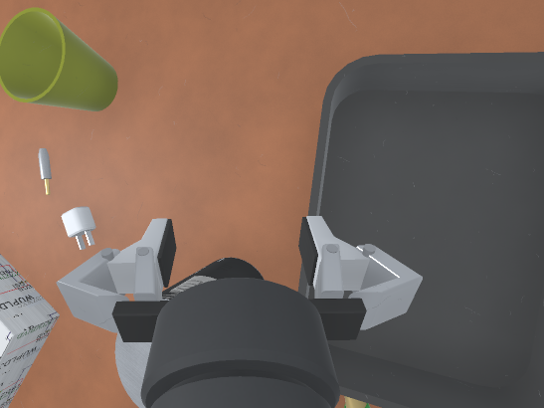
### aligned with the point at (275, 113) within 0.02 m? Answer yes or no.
No.

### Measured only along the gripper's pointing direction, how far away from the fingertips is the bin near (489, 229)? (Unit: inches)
The bin near (489, 229): 1.9 in.

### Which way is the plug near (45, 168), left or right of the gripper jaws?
left

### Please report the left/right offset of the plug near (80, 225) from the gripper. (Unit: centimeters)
My estimate is 15.4 cm left.

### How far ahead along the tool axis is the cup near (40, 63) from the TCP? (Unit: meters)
Around 0.196 m to go.

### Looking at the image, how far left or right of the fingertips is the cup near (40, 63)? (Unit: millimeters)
About 186 mm left, I think.

